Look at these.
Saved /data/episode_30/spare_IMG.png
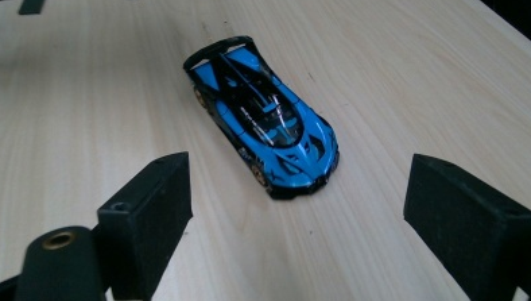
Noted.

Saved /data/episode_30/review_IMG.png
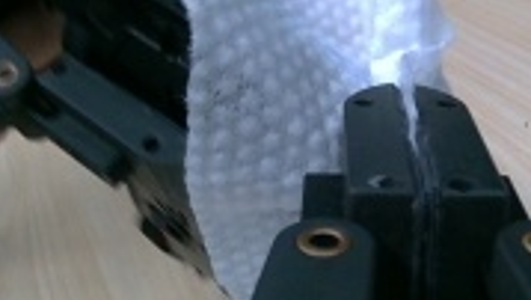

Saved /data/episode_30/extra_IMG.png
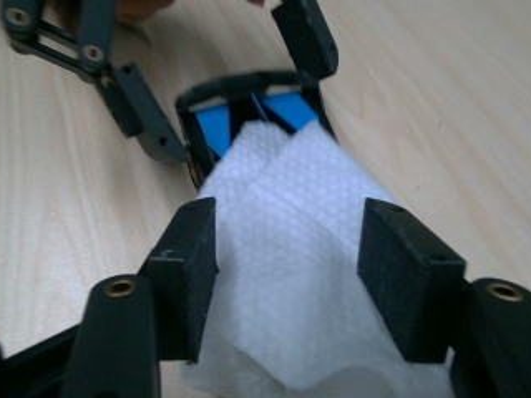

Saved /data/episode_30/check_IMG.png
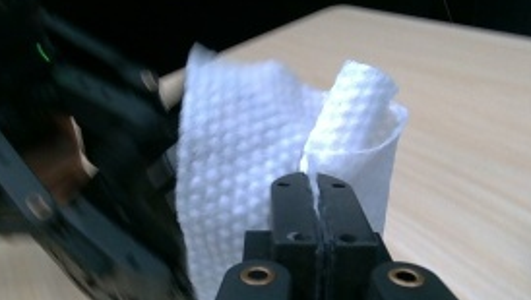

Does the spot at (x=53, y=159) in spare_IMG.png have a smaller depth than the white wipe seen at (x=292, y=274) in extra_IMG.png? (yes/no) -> no
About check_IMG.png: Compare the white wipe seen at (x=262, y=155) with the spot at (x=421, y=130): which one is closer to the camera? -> the white wipe seen at (x=262, y=155)
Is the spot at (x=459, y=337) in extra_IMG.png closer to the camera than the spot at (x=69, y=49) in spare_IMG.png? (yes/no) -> yes
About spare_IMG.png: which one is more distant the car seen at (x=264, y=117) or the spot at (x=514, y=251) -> the car seen at (x=264, y=117)
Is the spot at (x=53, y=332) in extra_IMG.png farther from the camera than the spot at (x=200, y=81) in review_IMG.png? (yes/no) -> yes
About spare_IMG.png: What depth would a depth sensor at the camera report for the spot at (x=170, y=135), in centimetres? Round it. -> 25 centimeters
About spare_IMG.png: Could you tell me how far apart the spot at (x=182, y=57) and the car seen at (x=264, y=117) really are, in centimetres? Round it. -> 13 centimeters
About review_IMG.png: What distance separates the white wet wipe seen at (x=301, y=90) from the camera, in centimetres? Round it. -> 11 centimeters
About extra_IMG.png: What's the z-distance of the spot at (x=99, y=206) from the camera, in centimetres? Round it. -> 16 centimeters
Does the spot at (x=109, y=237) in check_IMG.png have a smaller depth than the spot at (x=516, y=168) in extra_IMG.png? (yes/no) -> yes
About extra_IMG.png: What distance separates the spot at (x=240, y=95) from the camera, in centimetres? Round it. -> 16 centimeters
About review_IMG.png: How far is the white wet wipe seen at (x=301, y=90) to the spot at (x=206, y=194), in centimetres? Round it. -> 2 centimeters
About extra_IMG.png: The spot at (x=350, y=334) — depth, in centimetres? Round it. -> 9 centimeters
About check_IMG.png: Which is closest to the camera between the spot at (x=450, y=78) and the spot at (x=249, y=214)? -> the spot at (x=249, y=214)
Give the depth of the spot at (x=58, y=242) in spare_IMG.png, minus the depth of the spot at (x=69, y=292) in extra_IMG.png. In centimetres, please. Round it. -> -8 centimeters
